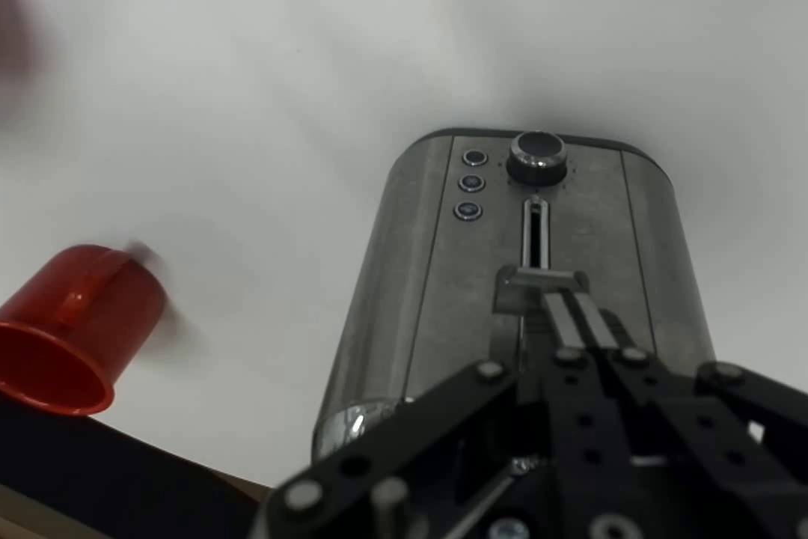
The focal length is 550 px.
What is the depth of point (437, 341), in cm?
18.1
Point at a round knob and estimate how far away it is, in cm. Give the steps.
Pixel: (538, 159)
Endpoints: (509, 158), (566, 158)
Size in pixels = 566 - 509 = 57 px
True size: about 2.5 cm
Distance = focal length * true size / size in pixels = 550 * 2.5 / 57 = 24.1 cm
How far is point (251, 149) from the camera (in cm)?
31.5
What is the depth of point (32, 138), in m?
0.327
